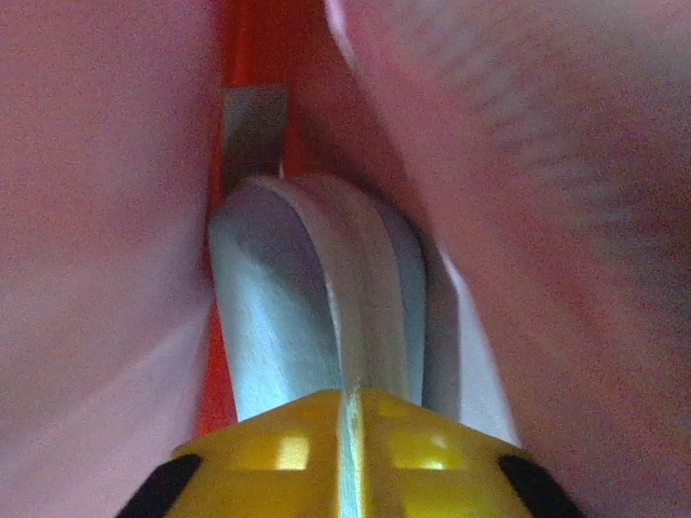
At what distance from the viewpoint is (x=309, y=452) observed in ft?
0.22

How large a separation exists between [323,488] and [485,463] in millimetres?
24

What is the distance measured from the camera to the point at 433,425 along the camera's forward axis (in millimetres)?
74

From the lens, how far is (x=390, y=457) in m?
0.06

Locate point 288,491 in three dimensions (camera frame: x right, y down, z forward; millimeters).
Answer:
(-7, 33, 58)

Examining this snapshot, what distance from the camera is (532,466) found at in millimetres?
62

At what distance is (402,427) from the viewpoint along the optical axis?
7.3 centimetres

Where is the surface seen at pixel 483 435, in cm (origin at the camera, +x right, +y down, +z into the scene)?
(2.4, 3.0, 7.1)

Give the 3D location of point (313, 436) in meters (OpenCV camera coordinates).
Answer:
(-0.005, 0.030, 0.071)

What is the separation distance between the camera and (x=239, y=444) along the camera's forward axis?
0.226 feet

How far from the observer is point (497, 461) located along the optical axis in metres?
0.06

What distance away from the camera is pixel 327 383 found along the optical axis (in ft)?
0.38

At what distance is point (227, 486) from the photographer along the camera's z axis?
5.9 centimetres
